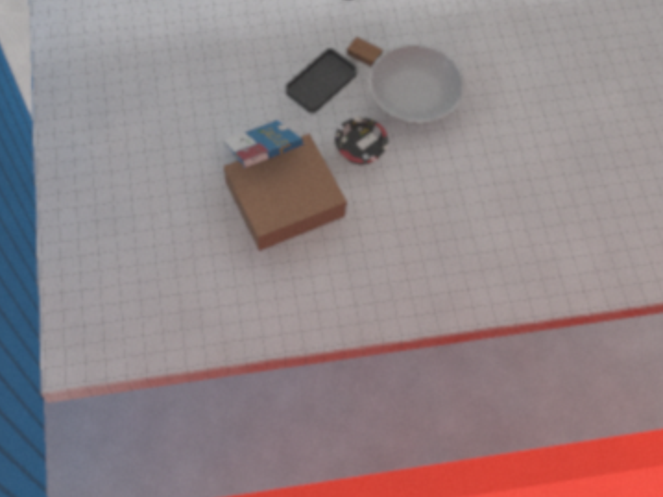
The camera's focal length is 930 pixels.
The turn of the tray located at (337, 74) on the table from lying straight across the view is 48 deg.
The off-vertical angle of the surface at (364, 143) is 90 deg.
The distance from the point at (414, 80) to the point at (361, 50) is 70 mm.
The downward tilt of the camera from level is 64 deg.
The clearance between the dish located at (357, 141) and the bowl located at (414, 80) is 14 mm.
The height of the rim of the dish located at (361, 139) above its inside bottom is 10 mm.
